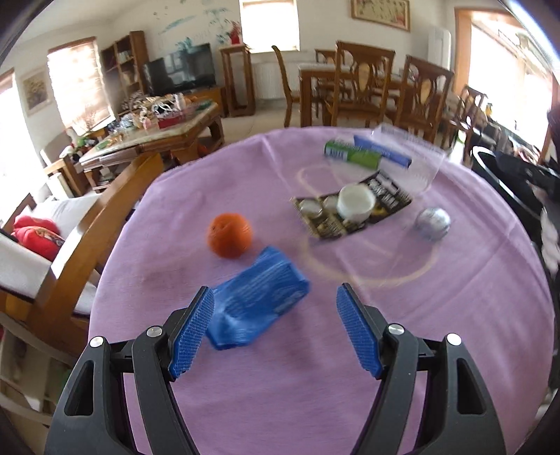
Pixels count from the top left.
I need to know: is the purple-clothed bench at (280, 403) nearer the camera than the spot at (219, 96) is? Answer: yes
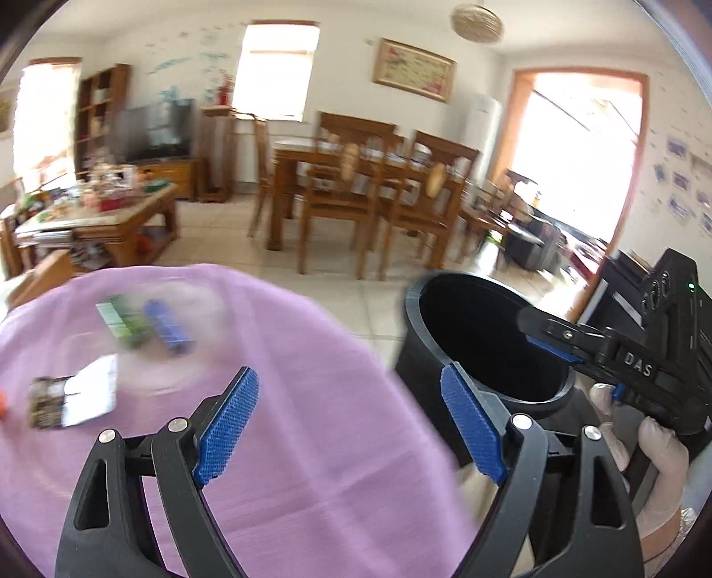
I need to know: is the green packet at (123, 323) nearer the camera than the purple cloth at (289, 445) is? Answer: no
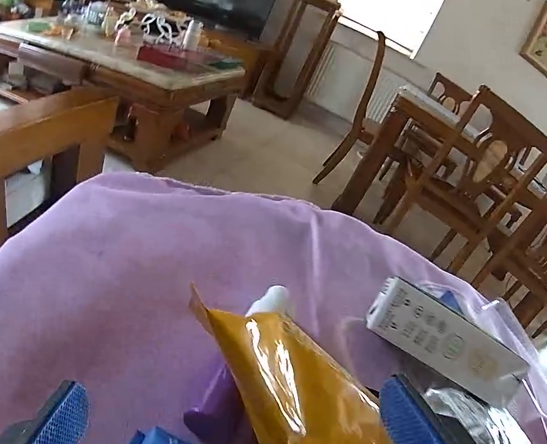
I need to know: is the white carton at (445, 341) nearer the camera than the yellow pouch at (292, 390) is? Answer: no
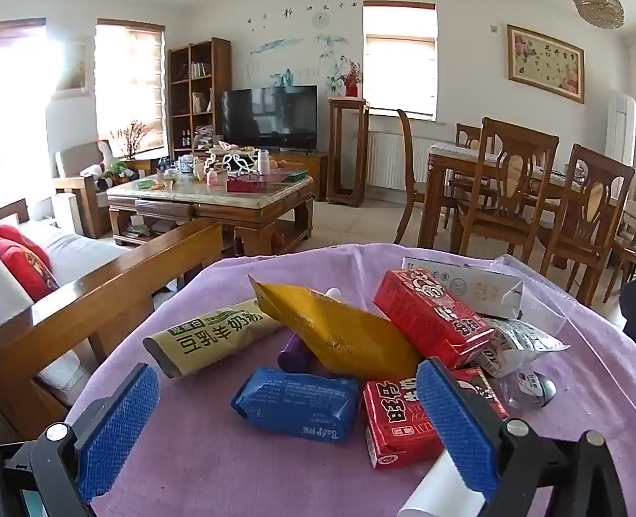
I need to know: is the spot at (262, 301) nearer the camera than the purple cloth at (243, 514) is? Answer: no
